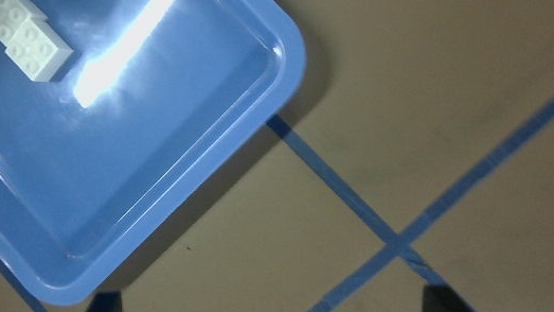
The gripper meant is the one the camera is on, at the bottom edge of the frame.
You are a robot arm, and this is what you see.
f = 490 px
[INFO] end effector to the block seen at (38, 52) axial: 19.9 cm
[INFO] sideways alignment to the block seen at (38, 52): 15.0 cm to the left
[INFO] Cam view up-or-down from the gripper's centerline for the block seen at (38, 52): Up
